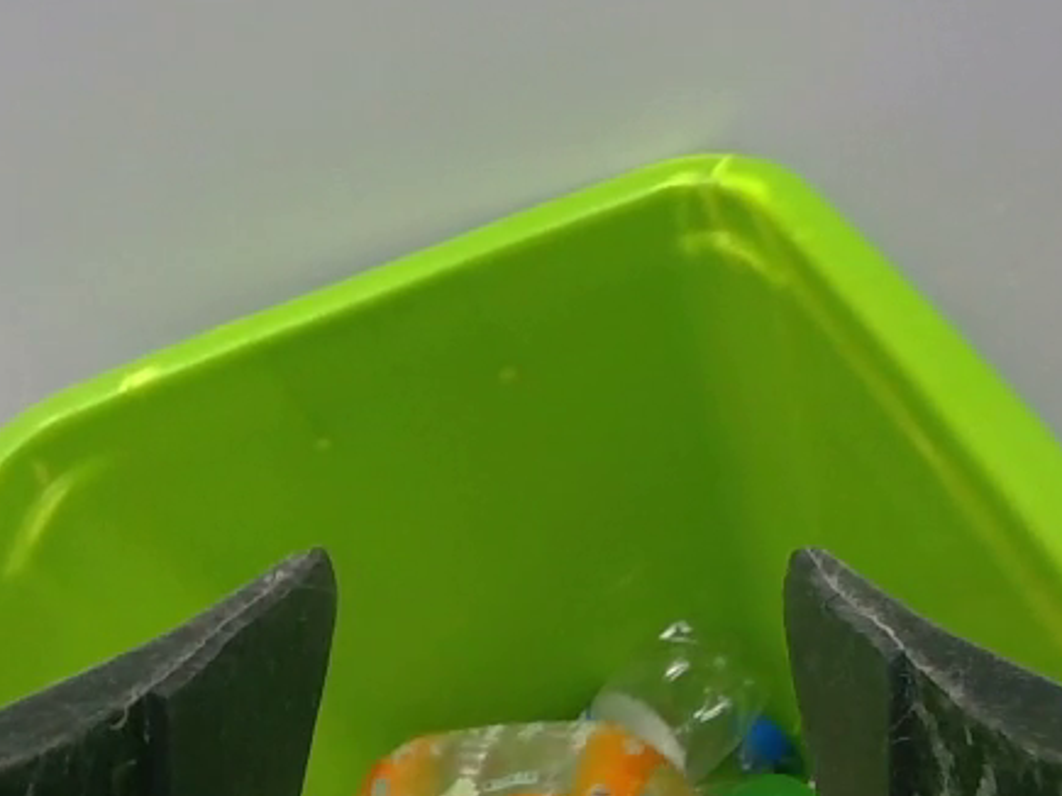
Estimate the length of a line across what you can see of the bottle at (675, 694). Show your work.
Actual size ≈ 6.0 cm
Endpoints: (631, 665), (741, 738)
Size in pixels = √((741 − 631)² + (738 − 665)²) = 132 px
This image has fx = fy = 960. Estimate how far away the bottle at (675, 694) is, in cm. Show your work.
Depth = focal length × actual size ÷ size in pixels = 960 × 6.0 ÷ 132 = 43.6 cm
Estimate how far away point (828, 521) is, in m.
0.34
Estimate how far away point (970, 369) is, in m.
0.23
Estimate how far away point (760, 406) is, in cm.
35.3
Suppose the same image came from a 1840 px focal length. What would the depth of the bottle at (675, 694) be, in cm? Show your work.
Depth = focal length × actual size ÷ size in pixels = 1840 × 6.0 ÷ 132 = 83.6 cm
